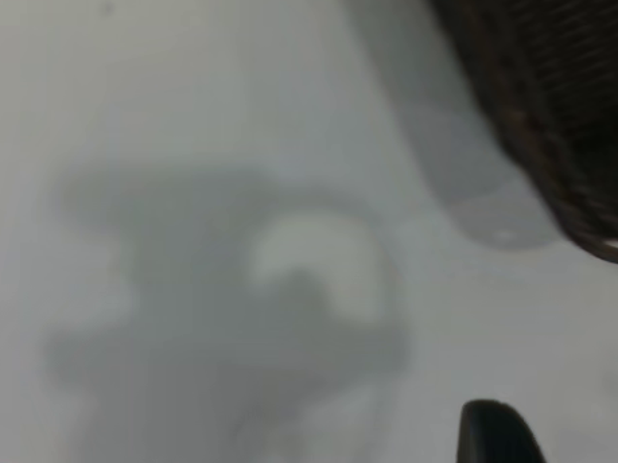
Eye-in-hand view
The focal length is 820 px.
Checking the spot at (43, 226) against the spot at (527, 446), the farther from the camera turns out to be the spot at (43, 226).
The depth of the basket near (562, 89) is 14.9 inches.
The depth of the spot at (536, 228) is 15.2 inches.
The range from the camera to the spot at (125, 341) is 14.4 inches.
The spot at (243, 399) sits 14.6 inches from the camera.
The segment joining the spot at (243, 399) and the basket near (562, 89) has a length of 7.9 inches.
